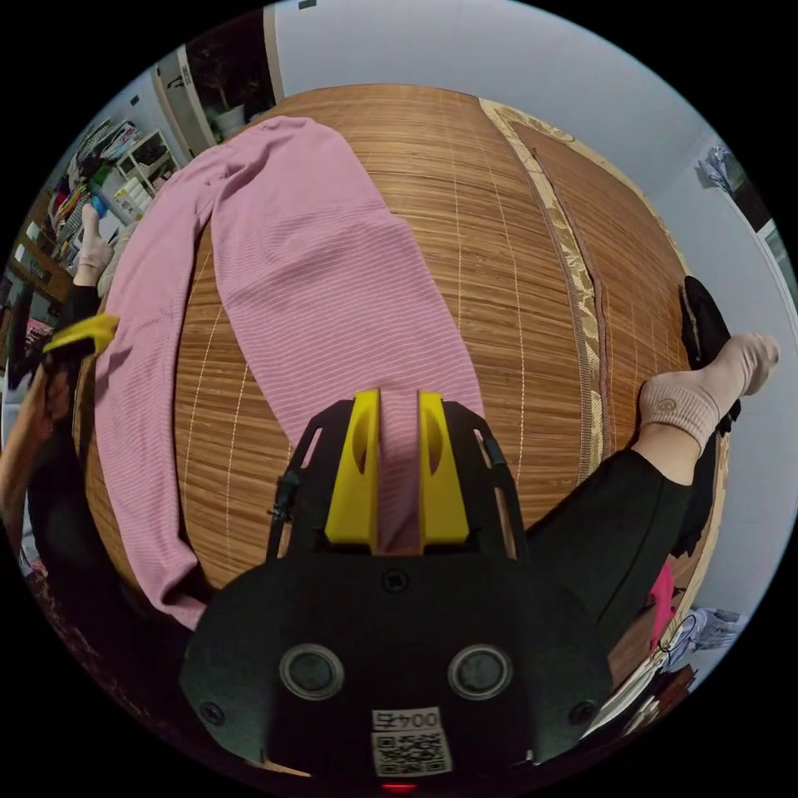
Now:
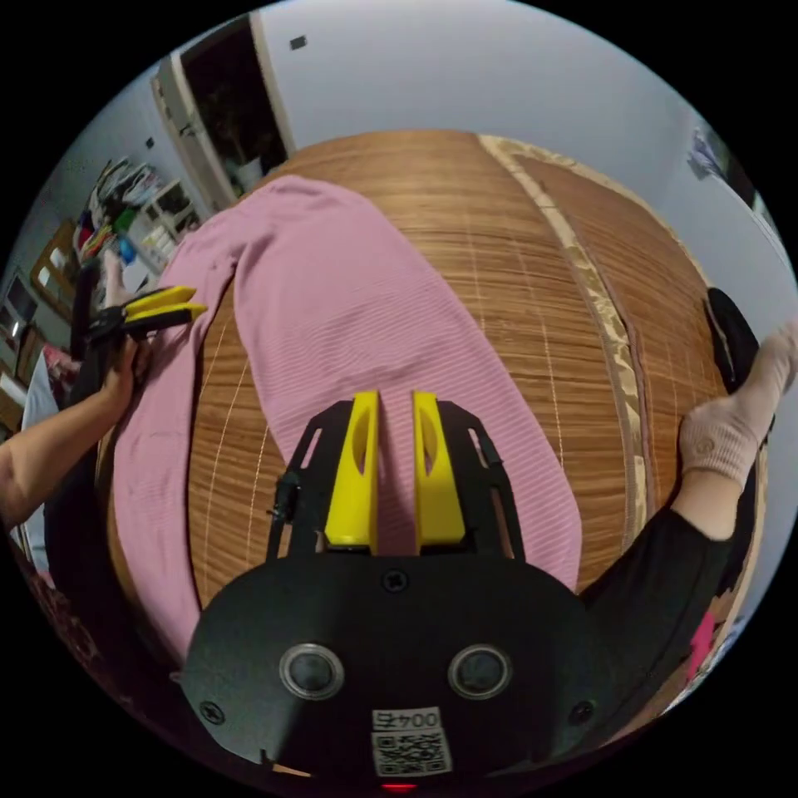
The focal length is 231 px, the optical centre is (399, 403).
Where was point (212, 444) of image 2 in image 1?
[196, 360]
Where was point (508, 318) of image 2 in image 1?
[483, 255]
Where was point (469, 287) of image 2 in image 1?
[449, 225]
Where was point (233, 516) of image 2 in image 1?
[215, 428]
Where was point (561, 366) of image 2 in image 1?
[528, 301]
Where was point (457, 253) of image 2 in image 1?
[442, 196]
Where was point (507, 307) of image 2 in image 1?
[483, 247]
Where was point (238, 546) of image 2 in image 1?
[219, 458]
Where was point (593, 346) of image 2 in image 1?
[559, 290]
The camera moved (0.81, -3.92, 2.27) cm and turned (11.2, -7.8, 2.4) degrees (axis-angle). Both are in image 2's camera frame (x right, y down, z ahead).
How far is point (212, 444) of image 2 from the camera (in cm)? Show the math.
Same point in image 1: (196, 360)
Lens distortion: too large to triangulate
Depth ≈ 19.5 cm
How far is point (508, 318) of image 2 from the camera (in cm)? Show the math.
Same point in image 1: (483, 255)
Lens distortion: too large to triangulate
Depth ≈ 20.9 cm
